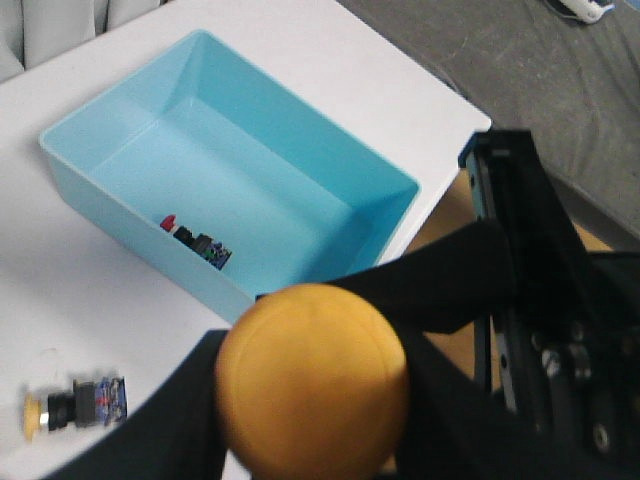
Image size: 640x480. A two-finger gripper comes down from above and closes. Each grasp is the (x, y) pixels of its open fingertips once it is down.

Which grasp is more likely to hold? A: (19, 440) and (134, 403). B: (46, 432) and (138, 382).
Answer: A

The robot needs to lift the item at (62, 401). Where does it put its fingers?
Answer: [[77, 372], [79, 444]]

